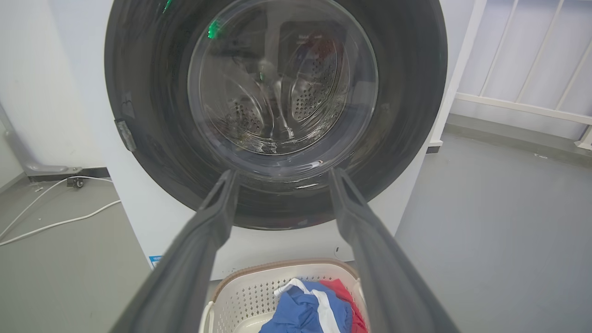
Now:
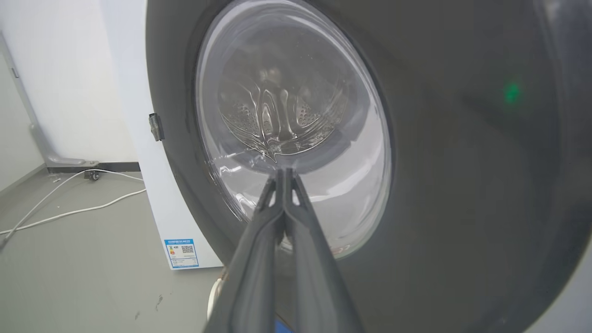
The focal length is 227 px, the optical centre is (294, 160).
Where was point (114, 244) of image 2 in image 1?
[99, 258]
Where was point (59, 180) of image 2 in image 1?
[41, 189]
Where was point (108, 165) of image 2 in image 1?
[92, 171]
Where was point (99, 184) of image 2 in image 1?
[83, 192]
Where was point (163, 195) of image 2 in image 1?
[141, 208]
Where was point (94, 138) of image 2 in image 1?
[74, 142]
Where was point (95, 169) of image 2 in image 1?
[79, 176]
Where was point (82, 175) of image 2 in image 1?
[65, 182]
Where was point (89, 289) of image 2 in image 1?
[72, 311]
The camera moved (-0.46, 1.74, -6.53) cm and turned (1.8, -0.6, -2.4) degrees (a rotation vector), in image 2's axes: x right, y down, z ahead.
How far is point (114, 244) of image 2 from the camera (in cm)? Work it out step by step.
In image 1: (99, 258)
Lens distortion: too large to triangulate
Depth by eye ≈ 71.1 cm
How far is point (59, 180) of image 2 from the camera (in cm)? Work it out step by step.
In image 1: (41, 189)
Lens distortion: too large to triangulate
Depth by eye ≈ 98.7 cm
